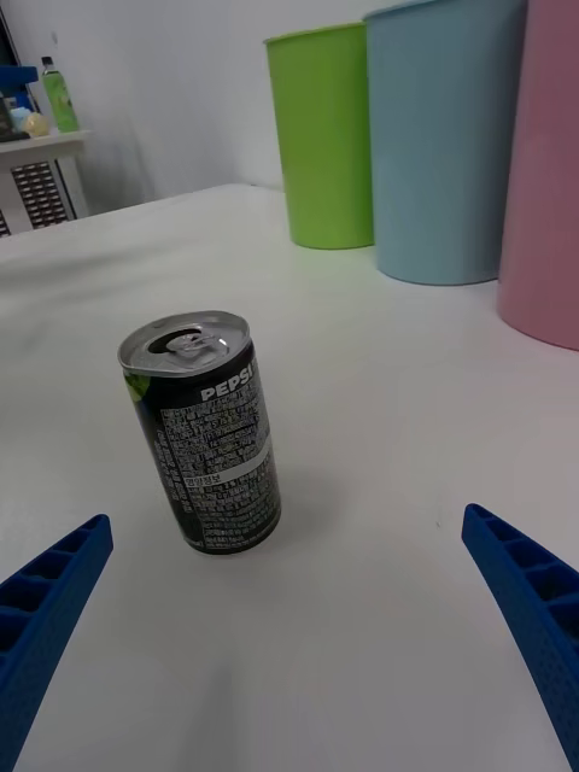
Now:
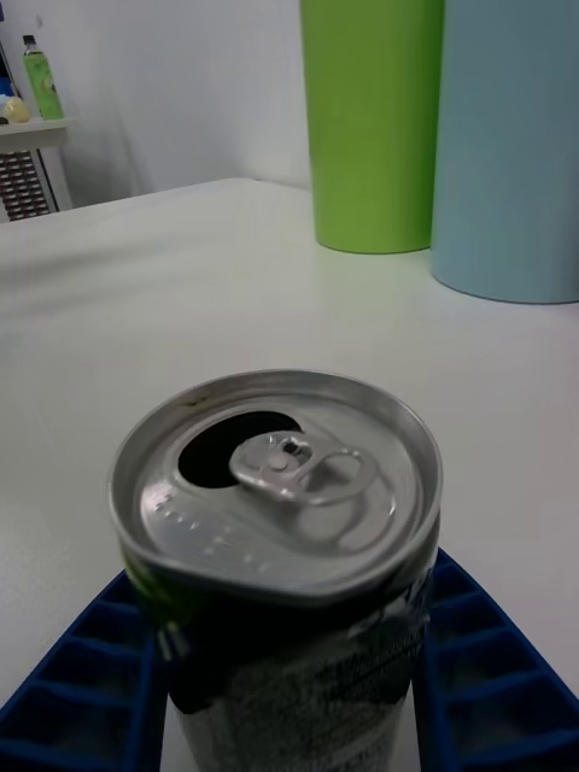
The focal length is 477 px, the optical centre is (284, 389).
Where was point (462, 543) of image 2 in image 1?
[340, 434]
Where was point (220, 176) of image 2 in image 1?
[220, 182]
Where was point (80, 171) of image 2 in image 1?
[95, 178]
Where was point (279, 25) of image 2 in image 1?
[264, 51]
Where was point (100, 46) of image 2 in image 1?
[112, 63]
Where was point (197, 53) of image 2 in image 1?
[196, 72]
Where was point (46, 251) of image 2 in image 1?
[67, 253]
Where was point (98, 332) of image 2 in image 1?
[110, 315]
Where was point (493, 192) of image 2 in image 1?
[409, 198]
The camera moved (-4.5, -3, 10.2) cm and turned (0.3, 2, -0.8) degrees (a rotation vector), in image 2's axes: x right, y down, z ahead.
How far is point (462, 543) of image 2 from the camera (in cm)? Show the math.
Same point in image 1: (340, 434)
Lens distortion: small
Without the rotation = (340, 434) rotated by (-0.3, -2, 0.8) degrees = (323, 437)
Shift in x = 323 − 462 = -139 px
Pixels from centre = 323 − 284 = 39 px
Depth = (focal length × move right − pixels from centre × move ahead) / shift = (477 × (-4.5) − 39 × 10.2) / (-139) = (-2146.5 − 397.8) / (-139) = -2544.3 / (-139) = 18.3 cm
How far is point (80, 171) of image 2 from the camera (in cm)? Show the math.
Same point in image 1: (95, 178)
Lens distortion: small
Without the rotation = (95, 178) rotated by (-0.3, -2, 0.8) degrees = (79, 175)
Shift in y = 175 − 171 = 4 px, too small to triangulate
Estimated depth ≈ 219.7 cm
